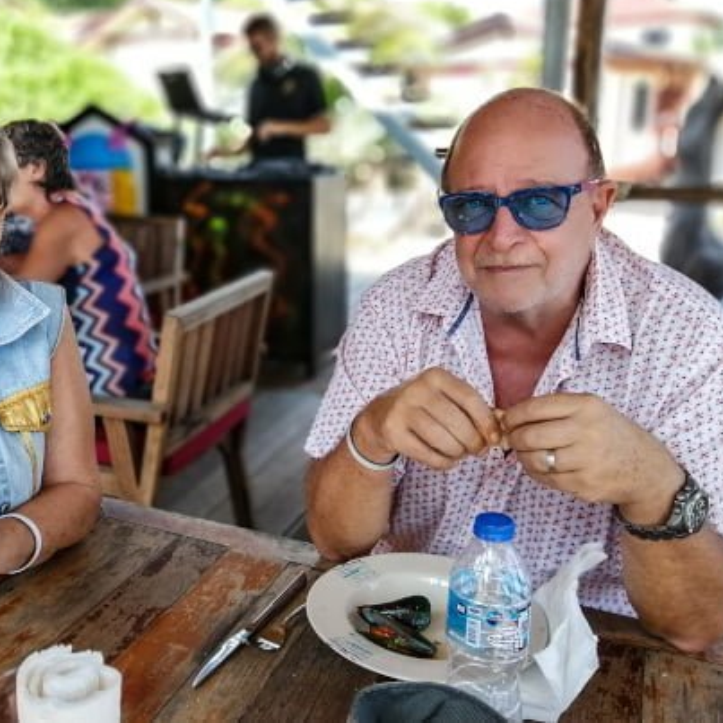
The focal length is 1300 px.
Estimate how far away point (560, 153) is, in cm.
136.3
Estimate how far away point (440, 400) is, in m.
1.184
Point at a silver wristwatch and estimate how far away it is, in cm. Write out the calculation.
Position in the image: (679, 517)
Opposite edges: (634, 535), (707, 499)
Span in the image = √((707 - 634)² + (535 - 499)²) = 81 px
True span ≈ 7.4 cm
Distance = focal length · true span / span in the image = 1300 · 7.4 / 81 = 118.8 cm
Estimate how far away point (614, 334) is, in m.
1.330
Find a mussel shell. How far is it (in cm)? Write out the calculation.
Position in the image: (397, 635)
Opposite edges: (363, 618), (435, 653)
Span in the image = √((435 - 363)² + (653 - 618)²) = 80 px
True span ≈ 7.2 cm
Distance = focal length · true span / span in the image = 1300 · 7.2 / 80 = 117.0 cm
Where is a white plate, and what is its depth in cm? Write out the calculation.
Position in the image: (384, 589)
Opposite edges: (307, 600), (546, 634)
Span in the image = √((546 - 307)² + (634 - 600)²) = 241 px
True span ≈ 22.9 cm
Distance = focal length · true span / span in the image = 1300 · 22.9 / 241 = 123.5 cm
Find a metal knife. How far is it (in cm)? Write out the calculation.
Position in the image: (248, 630)
Opposite edges: (192, 684), (304, 576)
Span in the image = √((304 - 192)² + (684 - 576)²) = 156 px
True span ≈ 13.9 cm
Distance = focal length · true span / span in the image = 1300 · 13.9 / 156 = 115.8 cm
